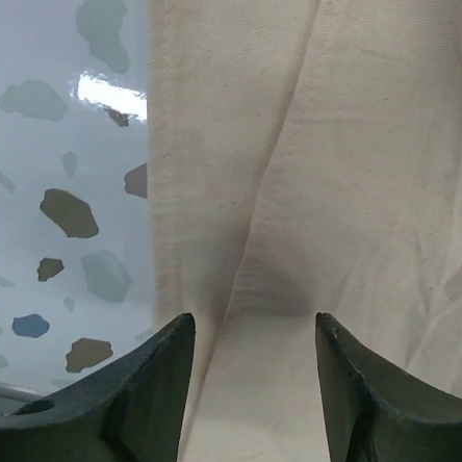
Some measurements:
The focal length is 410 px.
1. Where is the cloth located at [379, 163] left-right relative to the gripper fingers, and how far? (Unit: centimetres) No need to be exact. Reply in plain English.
The arm's lateral step to align the jaws with the cloth located at [379, 163] is 4 cm to the right.
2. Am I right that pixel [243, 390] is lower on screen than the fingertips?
Yes.
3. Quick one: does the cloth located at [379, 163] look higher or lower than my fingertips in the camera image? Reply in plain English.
The cloth located at [379, 163] is higher in the camera image.
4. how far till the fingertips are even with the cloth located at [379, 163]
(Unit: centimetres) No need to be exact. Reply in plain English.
The axial distance from the jaws to the cloth located at [379, 163] is 3 cm.
